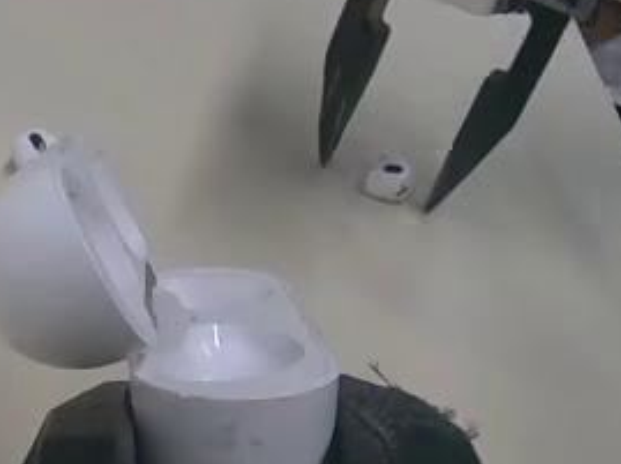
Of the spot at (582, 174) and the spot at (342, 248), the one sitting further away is the spot at (582, 174).
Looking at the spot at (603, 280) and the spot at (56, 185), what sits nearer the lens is the spot at (56, 185).
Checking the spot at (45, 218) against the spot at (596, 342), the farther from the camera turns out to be the spot at (596, 342).
